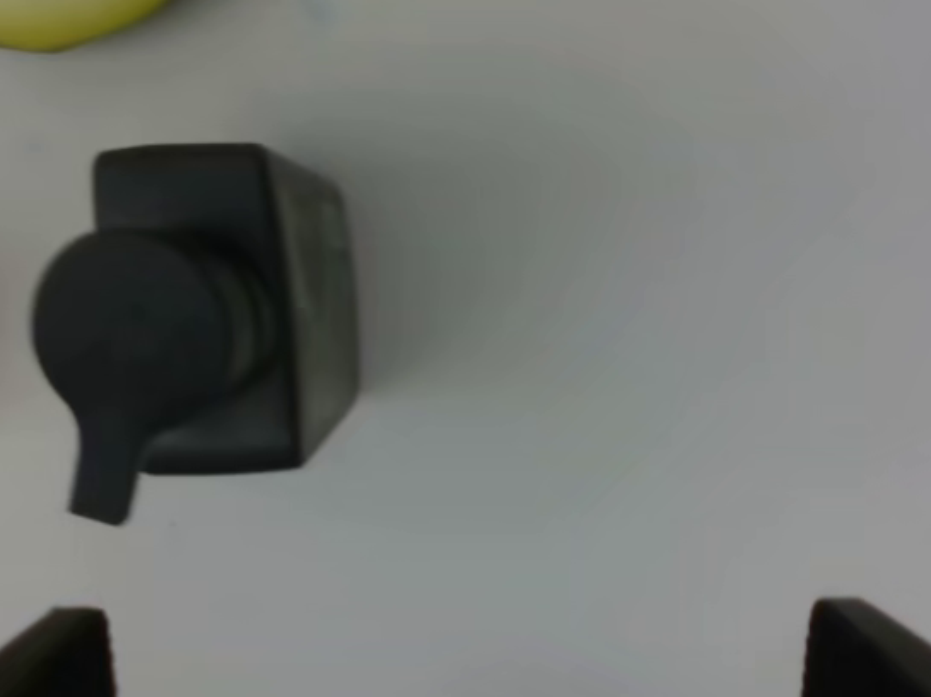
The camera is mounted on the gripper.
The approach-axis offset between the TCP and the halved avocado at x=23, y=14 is 18.2 cm.
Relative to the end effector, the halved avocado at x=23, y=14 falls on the left.
